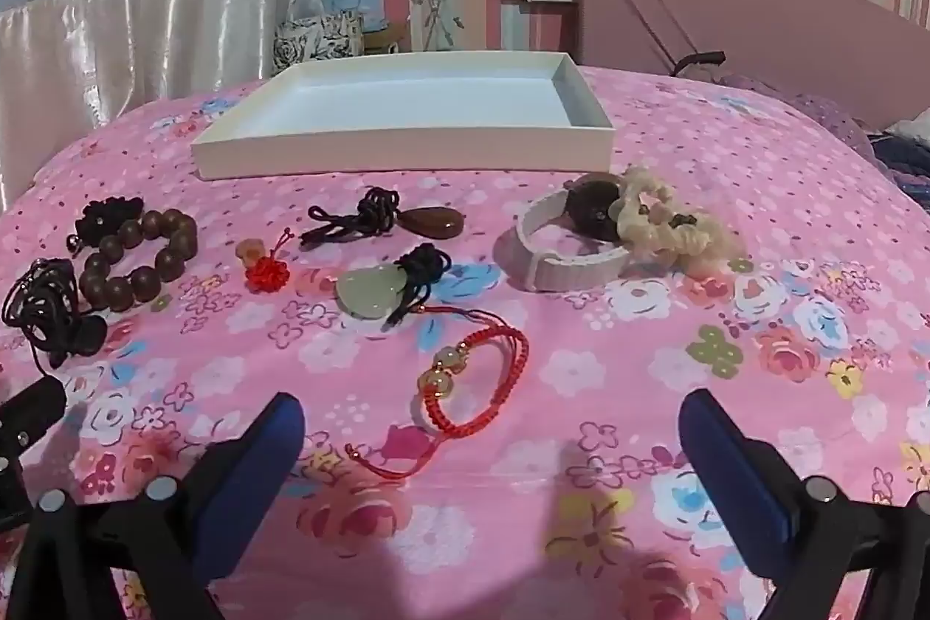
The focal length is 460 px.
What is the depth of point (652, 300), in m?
0.212
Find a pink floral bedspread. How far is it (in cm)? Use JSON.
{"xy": [555, 579], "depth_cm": 11.3}
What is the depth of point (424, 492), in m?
0.137
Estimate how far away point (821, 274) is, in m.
0.224
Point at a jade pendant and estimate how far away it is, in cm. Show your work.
Position in the image: (367, 292)
Opposite edges: (337, 299), (404, 287)
Size in pixels = sqrt((404 - 337)^2 + (299 - 287)^2) = 68 px
Actual size: about 3.3 cm
Distance = focal length * actual size / size in pixels = 460 * 3.3 / 68 = 22.3 cm
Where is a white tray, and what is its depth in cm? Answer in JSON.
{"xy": [420, 109], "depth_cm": 42.3}
